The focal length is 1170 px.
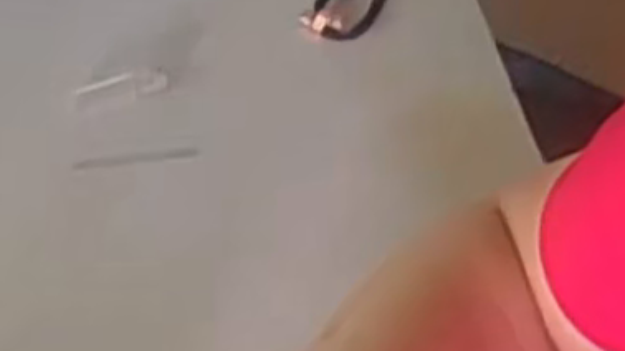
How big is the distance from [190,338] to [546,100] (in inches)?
23.41

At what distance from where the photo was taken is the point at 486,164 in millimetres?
611

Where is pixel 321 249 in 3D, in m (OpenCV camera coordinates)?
(0.005, 0.039, 0.617)

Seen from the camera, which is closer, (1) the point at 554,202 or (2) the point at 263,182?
(1) the point at 554,202

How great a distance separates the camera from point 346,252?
2.033 ft

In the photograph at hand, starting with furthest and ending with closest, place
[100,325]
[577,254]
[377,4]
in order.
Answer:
[377,4] → [100,325] → [577,254]

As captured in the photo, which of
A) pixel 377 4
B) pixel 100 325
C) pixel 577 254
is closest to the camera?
pixel 577 254

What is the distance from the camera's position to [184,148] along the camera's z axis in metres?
0.603

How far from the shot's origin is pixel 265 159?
60.6 cm

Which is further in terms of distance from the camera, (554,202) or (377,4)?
(377,4)

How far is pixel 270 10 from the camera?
2.257 feet

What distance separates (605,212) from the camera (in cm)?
36.2

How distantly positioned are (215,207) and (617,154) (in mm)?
283

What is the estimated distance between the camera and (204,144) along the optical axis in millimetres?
604

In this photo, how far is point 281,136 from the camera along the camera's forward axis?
0.607m

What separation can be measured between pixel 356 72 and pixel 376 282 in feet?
0.783

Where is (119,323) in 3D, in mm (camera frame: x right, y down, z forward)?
(-98, 75, 605)

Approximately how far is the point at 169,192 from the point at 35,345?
3.94 inches

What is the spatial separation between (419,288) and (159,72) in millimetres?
282

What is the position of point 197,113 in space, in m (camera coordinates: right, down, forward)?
(-0.059, -0.032, 0.608)

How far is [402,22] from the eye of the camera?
652 mm

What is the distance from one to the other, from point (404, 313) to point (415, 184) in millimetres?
239
